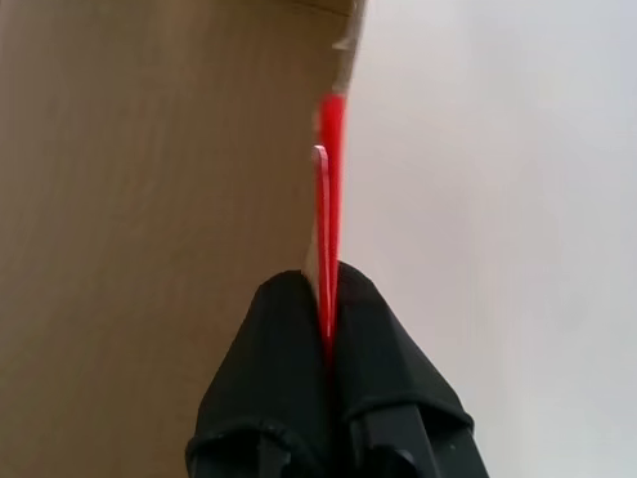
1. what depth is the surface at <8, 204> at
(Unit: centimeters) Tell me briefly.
Approximately 14.3 cm.
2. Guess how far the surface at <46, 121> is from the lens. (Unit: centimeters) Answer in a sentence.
It's roughly 15.2 cm from the lens.
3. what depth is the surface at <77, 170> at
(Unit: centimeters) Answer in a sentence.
It's 15.2 cm away.
